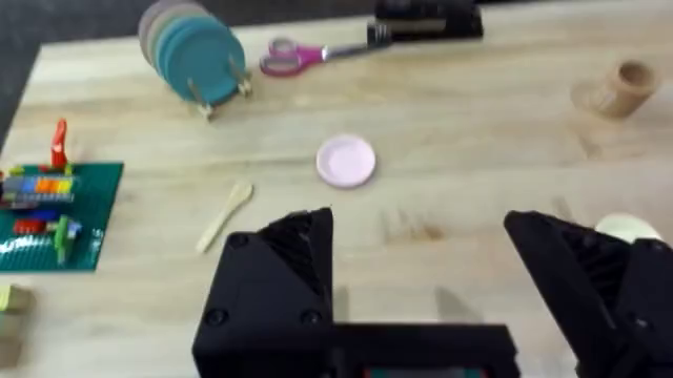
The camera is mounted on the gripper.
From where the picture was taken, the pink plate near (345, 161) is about 20.5 in away.
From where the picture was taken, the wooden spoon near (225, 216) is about 19.7 in away.
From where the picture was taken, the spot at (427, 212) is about 19.2 in away.
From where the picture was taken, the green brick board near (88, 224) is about 19.9 in away.
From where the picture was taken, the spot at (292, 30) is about 25.3 in away.
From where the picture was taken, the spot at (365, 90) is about 22.8 in away.
